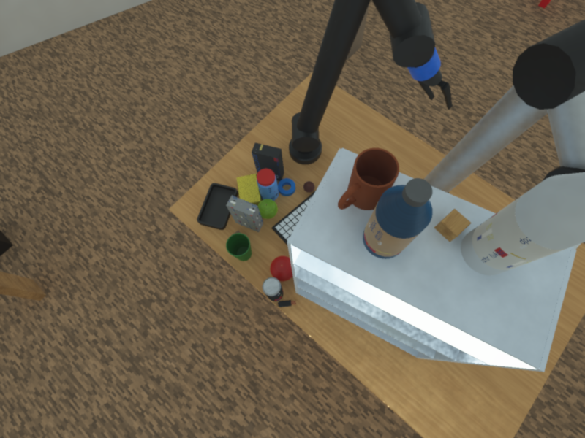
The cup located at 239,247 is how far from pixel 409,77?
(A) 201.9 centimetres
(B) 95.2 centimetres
A

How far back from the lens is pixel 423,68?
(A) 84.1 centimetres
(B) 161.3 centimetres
A

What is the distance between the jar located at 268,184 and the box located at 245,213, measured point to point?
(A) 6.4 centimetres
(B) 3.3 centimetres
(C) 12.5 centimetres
C

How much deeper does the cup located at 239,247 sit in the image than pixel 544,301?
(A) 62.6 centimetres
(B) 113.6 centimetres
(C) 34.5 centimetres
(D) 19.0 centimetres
A

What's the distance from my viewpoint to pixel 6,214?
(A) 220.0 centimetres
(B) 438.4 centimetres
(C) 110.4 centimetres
A

